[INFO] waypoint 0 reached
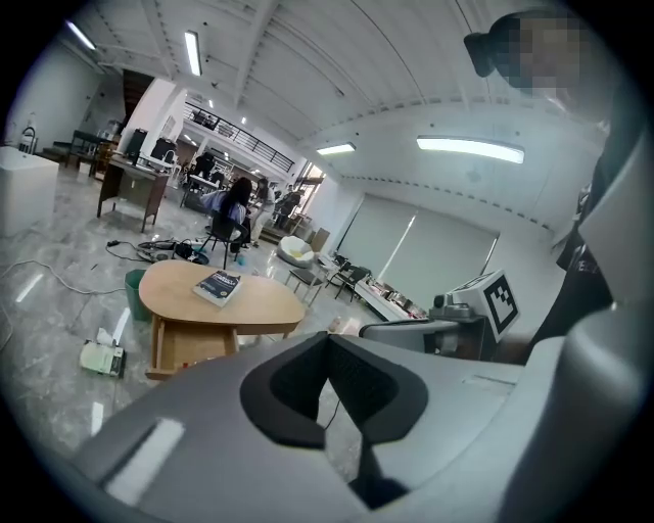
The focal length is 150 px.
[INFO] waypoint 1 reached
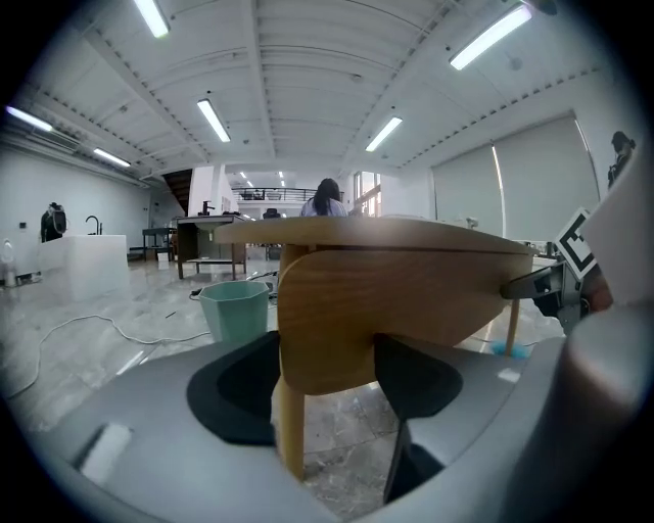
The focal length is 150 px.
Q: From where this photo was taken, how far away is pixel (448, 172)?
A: 2.9 metres
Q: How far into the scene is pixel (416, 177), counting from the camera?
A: 3.8 metres
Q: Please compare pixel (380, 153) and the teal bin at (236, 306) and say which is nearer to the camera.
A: the teal bin at (236, 306)
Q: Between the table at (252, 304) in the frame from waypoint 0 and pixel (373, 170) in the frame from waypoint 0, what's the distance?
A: 4.0 metres
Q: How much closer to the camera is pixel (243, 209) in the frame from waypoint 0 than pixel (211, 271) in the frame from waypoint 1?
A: 0.4 metres
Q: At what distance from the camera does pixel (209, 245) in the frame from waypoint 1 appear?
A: 1.7 metres
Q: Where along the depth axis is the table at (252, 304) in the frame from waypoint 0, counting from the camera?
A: 0.8 metres
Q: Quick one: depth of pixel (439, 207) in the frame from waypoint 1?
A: 3.4 metres
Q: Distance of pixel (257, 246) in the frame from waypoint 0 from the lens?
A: 3.1 metres
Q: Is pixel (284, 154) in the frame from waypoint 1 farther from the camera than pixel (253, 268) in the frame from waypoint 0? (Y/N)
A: Y
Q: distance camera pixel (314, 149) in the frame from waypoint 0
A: 3.8 metres
